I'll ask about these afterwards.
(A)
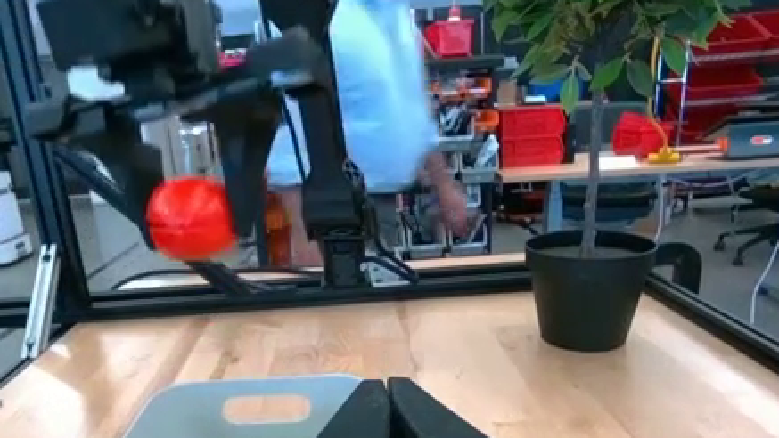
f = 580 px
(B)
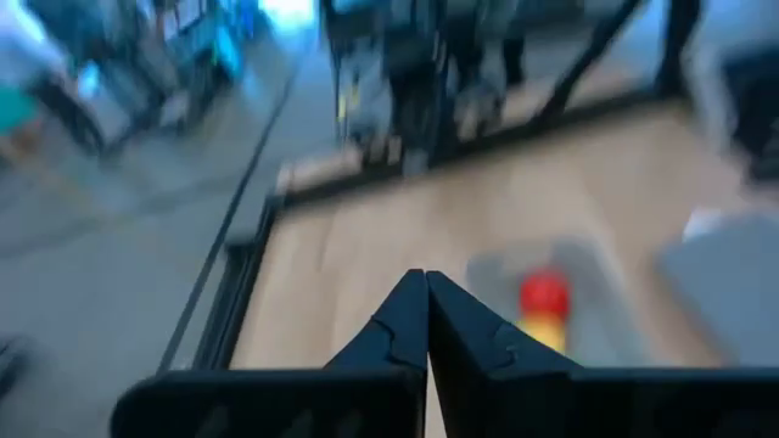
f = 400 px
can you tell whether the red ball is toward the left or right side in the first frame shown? left
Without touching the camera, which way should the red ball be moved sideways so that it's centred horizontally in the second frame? left
